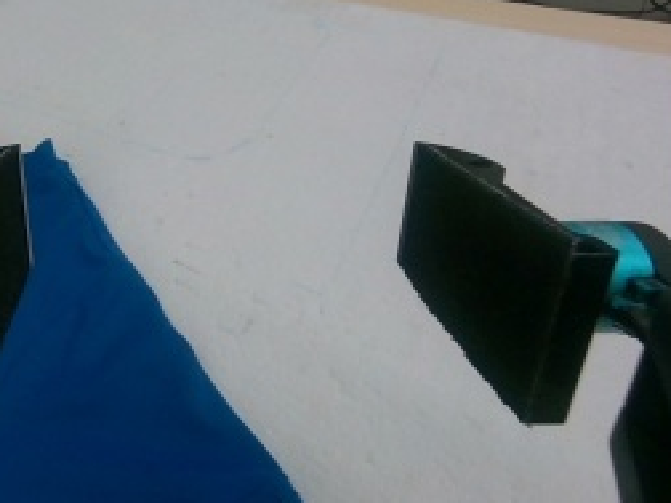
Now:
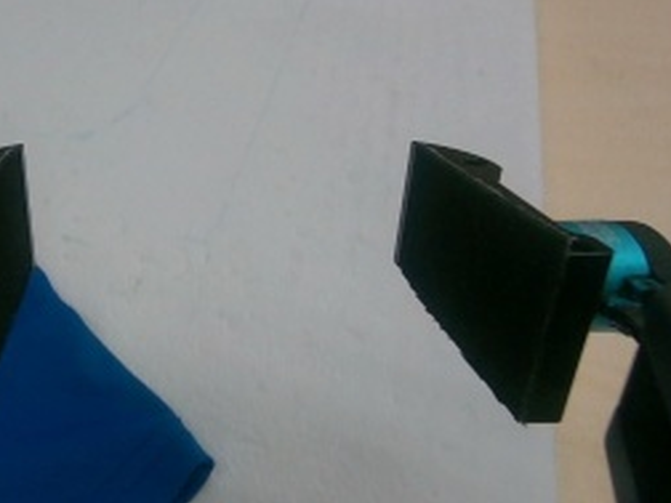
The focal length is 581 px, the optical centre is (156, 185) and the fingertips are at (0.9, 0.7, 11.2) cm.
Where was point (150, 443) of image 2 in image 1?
[254, 495]
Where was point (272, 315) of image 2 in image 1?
[386, 385]
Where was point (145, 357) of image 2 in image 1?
[252, 404]
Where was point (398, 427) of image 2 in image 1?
out of view
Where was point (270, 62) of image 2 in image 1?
[395, 113]
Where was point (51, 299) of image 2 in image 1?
[163, 325]
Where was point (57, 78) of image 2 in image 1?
[175, 93]
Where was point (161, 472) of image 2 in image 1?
out of view
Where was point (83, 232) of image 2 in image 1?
[196, 260]
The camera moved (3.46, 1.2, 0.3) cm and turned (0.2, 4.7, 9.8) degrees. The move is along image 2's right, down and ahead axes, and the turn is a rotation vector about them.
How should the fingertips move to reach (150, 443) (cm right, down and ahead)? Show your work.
In image 1: (254, 495)
Lens distortion: small
With the camera's turn undone = (254, 495) rotated by (-0.2, -4.7, -9.8) degrees = (257, 476)
Parallax in x = 257 - 150 = 107 px
Pixels from centre = 257 - 156 = 101 px
Depth = (focal length * move right - pixels from centre * move ahead) / parallax = (581 * 3.46 - 101 * 0.3) / 107 = (2010.26 - 30.3) / 107 = 1979.96 / 107 = 18.5 cm
Right of the camera = (x - centre x) * depth / focal length = (150 - 156) * 18.5 / 581 = -0.2 cm
Down from the camera = (y - centre y) * depth / focal length = (443 - 185) * 18.5 / 581 = 8.2 cm
From the fingertips = (right, down, depth) - fingertips = (-0.2, 8.2, 18.5) - (0.9, 0.7, 11.2) = (-1.1, 7.5, 7.3) cm
Between the fingers? no
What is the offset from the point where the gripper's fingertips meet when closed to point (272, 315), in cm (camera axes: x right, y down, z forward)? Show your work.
In image 1: (386, 385)
Lens distortion: small
With the camera's turn undone = (386, 385) rotated by (-0.2, -4.7, -9.8) degrees = (362, 344)
Parallax in x = 362 - 272 = 90 px
Pixels from centre = 362 - 156 = 206 px
Depth = (focal length * move right - pixels from centre * move ahead) / parallax = (581 * 3.46 - 206 * 0.3) / 90 = (2010.26 - 61.8) / 90 = 1948.46 / 90 = 21.6 cm
Right of the camera = (x - centre x) * depth / focal length = (272 - 156) * 21.6 / 581 = 4.3 cm
Down from the camera = (y - centre y) * depth / focal length = (315 - 185) * 21.6 / 581 = 4.8 cm
From the fingertips = (right, down, depth) - fingertips = (4.3, 4.8, 21.6) - (0.9, 0.7, 11.2) = (3.4, 4.1, 10.4) cm
Between the fingers? no
